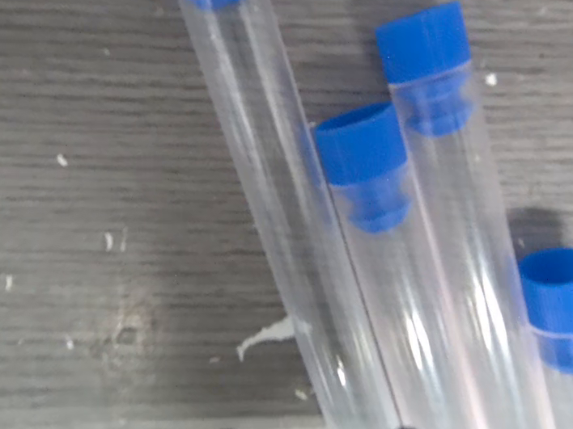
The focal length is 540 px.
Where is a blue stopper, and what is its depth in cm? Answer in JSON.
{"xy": [423, 42], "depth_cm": 9.0}
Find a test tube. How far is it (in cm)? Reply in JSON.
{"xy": [563, 294], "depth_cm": 10.2}
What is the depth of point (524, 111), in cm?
10.8
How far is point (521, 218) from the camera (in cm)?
11.2
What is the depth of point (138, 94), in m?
0.102
